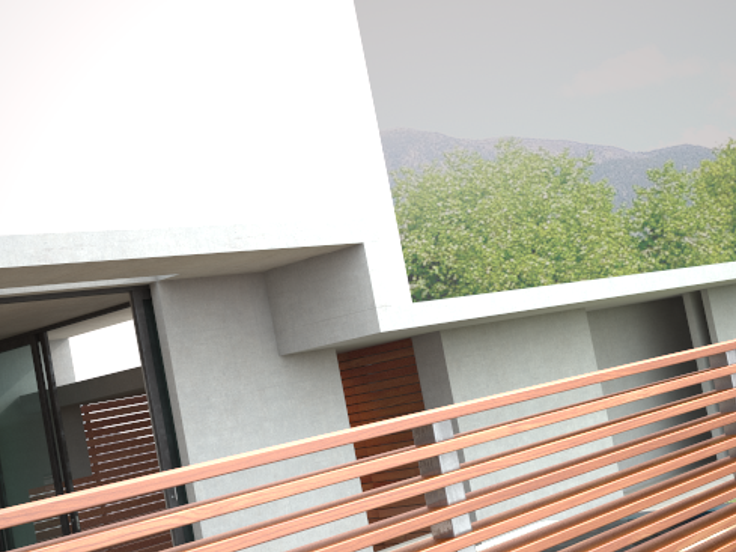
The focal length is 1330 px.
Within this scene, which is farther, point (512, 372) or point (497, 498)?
point (512, 372)

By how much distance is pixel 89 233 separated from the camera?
1103 cm

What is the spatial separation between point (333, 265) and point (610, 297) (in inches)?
175

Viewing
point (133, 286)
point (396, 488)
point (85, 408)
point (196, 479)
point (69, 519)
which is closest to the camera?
point (196, 479)

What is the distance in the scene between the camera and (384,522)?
3.50m

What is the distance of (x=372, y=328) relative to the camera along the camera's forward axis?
13.4 meters

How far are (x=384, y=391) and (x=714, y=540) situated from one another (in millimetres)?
12716

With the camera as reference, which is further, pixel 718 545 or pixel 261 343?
pixel 261 343

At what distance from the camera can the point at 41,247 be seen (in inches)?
420

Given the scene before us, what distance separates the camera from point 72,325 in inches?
651

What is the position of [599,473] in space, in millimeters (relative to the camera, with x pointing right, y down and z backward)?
(3214, 2738, -18285)

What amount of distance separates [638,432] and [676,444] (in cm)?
119

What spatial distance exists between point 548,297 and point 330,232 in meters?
3.60

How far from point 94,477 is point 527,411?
6.05 m

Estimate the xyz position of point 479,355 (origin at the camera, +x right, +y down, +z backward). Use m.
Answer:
(1.42, 1.02, -16.85)

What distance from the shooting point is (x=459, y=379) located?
16.5 metres

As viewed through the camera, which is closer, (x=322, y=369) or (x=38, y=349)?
(x=322, y=369)

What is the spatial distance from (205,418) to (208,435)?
6.6 inches

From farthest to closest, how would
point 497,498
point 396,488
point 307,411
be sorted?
point 307,411 → point 497,498 → point 396,488

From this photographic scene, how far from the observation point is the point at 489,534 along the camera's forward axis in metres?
3.65

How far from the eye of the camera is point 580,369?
60.4 feet

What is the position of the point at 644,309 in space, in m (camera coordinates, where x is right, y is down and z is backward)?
(4.82, 0.58, -22.85)

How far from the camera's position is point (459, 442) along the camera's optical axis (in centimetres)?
363
